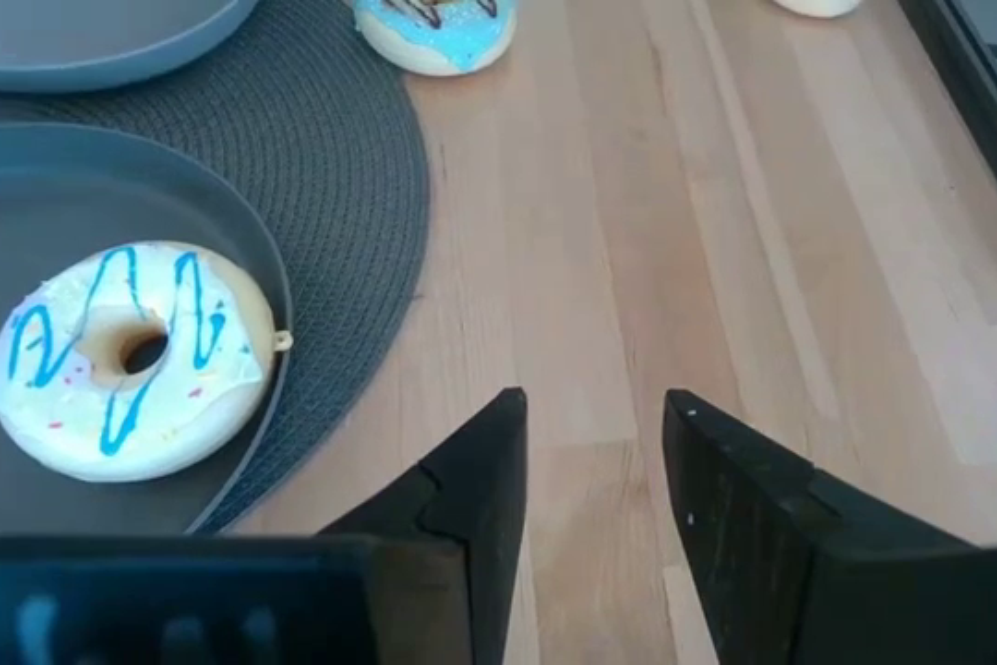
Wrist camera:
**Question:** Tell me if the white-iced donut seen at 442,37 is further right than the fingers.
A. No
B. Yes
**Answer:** A

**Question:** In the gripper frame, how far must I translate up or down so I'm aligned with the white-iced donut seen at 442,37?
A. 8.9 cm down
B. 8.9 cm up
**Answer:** B

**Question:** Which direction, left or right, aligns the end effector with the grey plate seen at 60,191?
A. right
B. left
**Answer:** B

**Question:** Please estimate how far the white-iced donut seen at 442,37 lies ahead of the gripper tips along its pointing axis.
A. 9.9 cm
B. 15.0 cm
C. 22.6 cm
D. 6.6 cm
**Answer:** C

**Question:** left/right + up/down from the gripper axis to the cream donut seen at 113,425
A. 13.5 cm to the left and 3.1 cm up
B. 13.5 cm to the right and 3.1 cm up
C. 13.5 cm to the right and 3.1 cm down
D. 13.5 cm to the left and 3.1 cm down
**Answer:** D

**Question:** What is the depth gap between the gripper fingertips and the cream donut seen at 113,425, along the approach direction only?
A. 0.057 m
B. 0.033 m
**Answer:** A

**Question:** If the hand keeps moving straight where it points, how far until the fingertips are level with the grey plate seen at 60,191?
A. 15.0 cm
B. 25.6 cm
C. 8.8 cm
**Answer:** A

